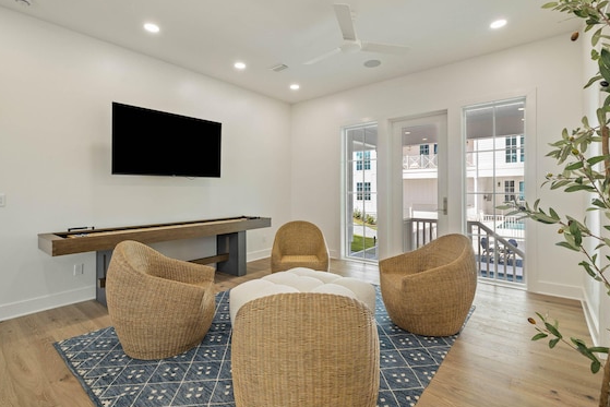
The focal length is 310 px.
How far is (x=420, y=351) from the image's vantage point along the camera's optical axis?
236cm

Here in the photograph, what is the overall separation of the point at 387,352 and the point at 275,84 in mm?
4073

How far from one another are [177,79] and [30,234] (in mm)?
2497

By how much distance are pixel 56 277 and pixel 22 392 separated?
1.65 m

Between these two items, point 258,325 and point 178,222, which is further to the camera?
point 178,222

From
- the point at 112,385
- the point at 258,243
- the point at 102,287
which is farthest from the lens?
the point at 258,243

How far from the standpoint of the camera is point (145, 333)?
213 centimetres

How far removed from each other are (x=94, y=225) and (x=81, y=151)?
0.83m

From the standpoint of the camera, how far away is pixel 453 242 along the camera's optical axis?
2896 millimetres

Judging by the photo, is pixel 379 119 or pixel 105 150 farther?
pixel 379 119

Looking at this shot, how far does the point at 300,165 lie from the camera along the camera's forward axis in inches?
231

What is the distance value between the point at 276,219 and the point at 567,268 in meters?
4.08

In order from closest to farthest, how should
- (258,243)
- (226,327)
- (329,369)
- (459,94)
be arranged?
1. (329,369)
2. (226,327)
3. (459,94)
4. (258,243)

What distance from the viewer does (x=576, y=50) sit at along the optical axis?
339 cm

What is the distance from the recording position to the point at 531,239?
371 centimetres

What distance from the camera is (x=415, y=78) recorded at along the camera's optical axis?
14.7 ft

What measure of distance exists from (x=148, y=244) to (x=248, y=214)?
1.81 meters

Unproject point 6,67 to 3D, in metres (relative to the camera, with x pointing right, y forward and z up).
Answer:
(-2.83, 2.86, 1.29)

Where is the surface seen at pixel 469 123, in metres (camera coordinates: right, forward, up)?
(2.20, 4.20, 1.07)

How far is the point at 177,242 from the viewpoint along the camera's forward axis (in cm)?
416

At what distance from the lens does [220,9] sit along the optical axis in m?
2.90

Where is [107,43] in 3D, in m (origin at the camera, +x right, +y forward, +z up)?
(-2.29, 3.52, 1.86)

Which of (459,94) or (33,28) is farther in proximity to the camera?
(459,94)
